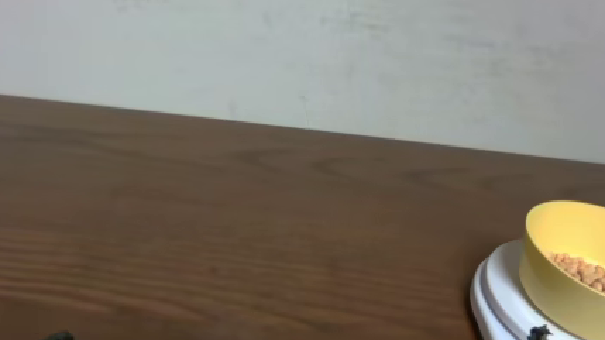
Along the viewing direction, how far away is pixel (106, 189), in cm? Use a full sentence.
Pixel (106, 189) is at a depth of 42.9 centimetres.
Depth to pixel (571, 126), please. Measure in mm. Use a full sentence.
Along the camera's viewing axis, pixel (571, 126) is 621 millimetres out.
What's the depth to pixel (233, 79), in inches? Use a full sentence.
From where the picture was taken, pixel (233, 79) is about 23.1 inches away.
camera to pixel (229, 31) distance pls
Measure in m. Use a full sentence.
Along the camera's viewing axis, pixel (229, 31) is 0.560 metres out.
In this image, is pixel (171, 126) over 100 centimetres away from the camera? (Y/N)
N
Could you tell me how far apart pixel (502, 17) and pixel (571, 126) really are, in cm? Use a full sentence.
The distance separating pixel (502, 17) and pixel (571, 126) is roughly 18.9 centimetres.
